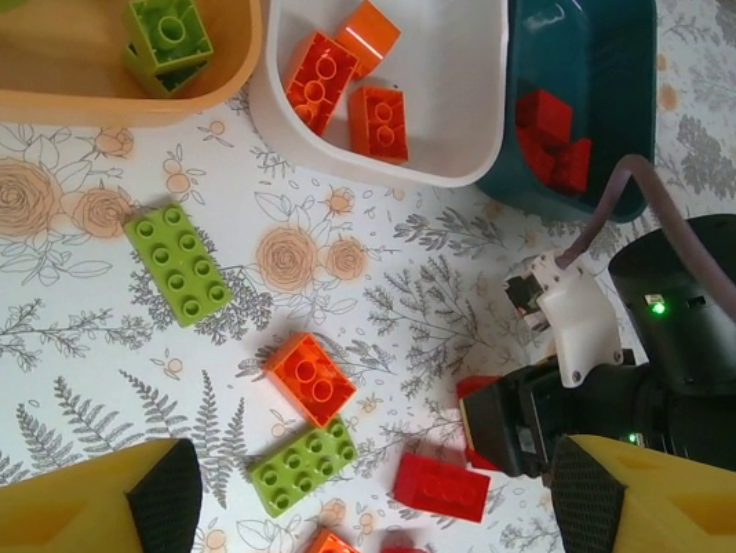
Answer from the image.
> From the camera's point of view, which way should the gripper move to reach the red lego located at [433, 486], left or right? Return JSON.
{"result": "right"}
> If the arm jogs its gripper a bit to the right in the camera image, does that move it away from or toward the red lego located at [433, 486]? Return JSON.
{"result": "toward"}
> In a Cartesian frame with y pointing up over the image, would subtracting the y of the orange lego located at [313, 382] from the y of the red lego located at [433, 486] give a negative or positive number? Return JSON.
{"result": "negative"}
